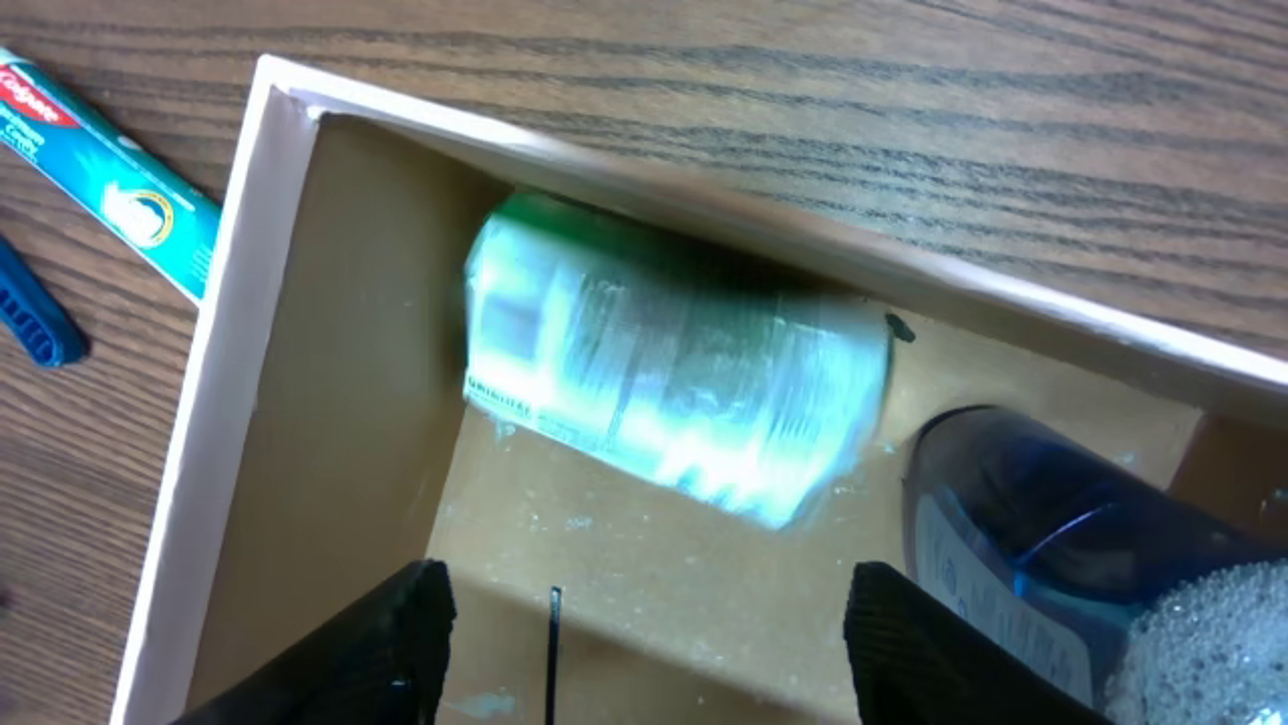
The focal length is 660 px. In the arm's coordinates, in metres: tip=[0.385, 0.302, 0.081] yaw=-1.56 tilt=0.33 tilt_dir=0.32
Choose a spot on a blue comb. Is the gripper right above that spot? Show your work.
Blue comb: at (33, 315)
Where the gripper would land: (664, 485)
Gap right in the image ≈ -0.190 m
Gap up in the image ≈ 0.036 m
Image right, in the arm's axes = (cos(yaw), sin(yaw)) = (cos(-1.56), sin(-1.56)) = (0.011, -1.000)
Image up, in the arm's axes = (-sin(yaw), cos(yaw)) = (1.000, 0.011)
Move = gap right × image right + gap up × image up = -0.190 × (0.011, -1.000) + 0.036 × (1.000, 0.011) = (0.034, 0.190) m
New position = tip + move = (0.385, 0.302) + (0.034, 0.190) = (0.419, 0.492) m
Distance to move = √(0.034² + 0.190²) = 0.193 m
Lined up (within 0.02 m)? 0.193 ≥ 0.02, so no
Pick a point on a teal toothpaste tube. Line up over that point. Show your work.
Teal toothpaste tube: at (123, 184)
Where the gripper would land: (664, 485)
Gap right in the image ≈ -0.147 m
Gap up in the image ≈ 0.073 m
Image right, in the arm's axes = (cos(yaw), sin(yaw)) = (cos(-1.56), sin(-1.56)) = (0.011, -1.000)
Image up, in the arm's axes = (-sin(yaw), cos(yaw)) = (1.000, 0.011)
Move = gap right × image right + gap up × image up = -0.147 × (0.011, -1.000) + 0.073 × (1.000, 0.011) = (0.071, 0.148) m
New position = tip + move = (0.385, 0.302) + (0.071, 0.148) = (0.456, 0.450) m
Distance to move = √(0.071² + 0.148²) = 0.164 m
Lined up to begin with (within 0.02 m)? 0.164 ≥ 0.02, so no
